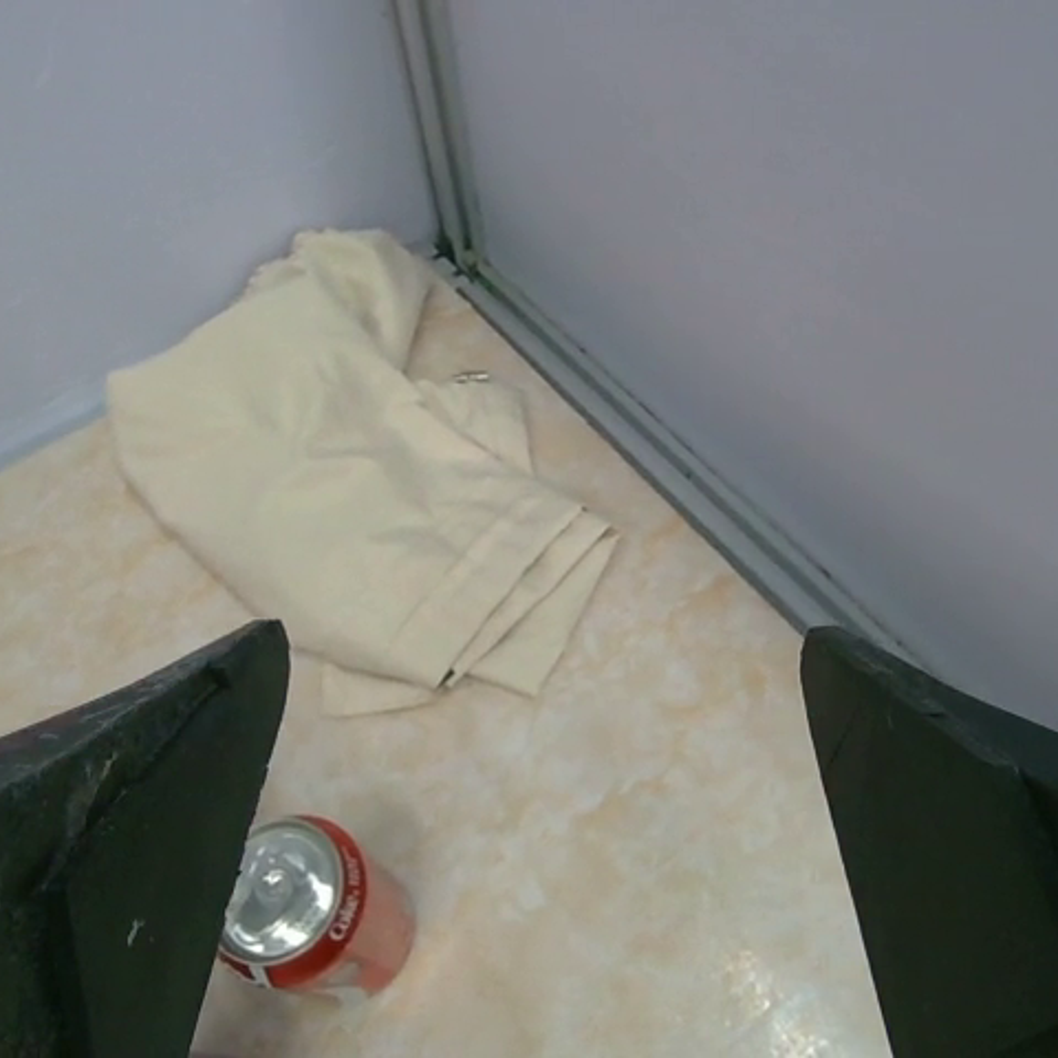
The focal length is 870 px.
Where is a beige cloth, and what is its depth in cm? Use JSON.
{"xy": [364, 501], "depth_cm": 51.7}
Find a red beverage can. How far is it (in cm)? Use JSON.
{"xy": [320, 920], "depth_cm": 32.5}
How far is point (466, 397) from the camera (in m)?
0.593
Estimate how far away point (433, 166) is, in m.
0.680
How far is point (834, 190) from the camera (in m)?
0.376
